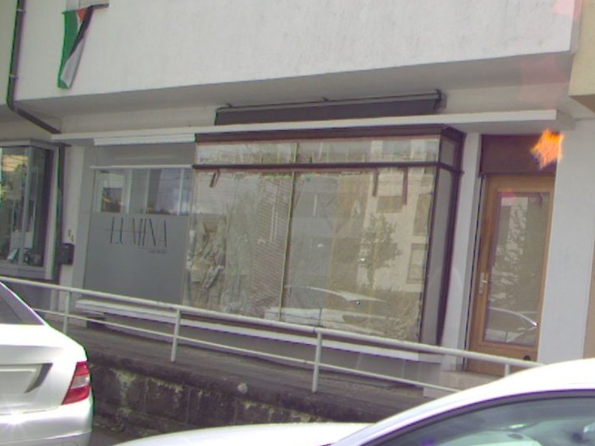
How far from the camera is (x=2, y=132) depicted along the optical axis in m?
16.4

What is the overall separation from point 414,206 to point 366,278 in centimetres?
104

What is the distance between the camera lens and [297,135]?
35.2 ft

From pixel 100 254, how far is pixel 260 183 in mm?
3548

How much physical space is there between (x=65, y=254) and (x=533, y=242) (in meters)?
8.73

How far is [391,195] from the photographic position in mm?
9630

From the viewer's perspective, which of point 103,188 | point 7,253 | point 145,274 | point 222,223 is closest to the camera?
point 222,223

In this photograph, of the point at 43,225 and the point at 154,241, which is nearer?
the point at 154,241

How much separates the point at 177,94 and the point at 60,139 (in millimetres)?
3250

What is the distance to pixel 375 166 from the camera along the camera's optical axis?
31.9ft

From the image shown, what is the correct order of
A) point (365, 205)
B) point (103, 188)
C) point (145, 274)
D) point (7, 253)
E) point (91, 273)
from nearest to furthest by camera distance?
point (365, 205) → point (145, 274) → point (91, 273) → point (103, 188) → point (7, 253)

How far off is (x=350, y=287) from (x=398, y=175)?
1.43 metres

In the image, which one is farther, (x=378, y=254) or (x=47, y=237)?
(x=47, y=237)

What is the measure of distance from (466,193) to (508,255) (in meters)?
0.87

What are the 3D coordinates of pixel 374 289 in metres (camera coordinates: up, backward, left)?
(-0.76, -9.61, -0.93)

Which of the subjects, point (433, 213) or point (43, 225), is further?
point (43, 225)

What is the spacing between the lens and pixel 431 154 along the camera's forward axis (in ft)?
30.8

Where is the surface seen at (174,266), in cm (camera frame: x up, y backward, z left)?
(-63, -1223, 173)

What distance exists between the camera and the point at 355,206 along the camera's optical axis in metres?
9.97

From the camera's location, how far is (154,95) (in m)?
12.3

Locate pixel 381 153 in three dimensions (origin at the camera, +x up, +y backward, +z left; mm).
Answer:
(822, -9897, -1041)

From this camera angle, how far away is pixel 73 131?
14.9 metres

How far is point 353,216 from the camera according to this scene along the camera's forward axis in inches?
393
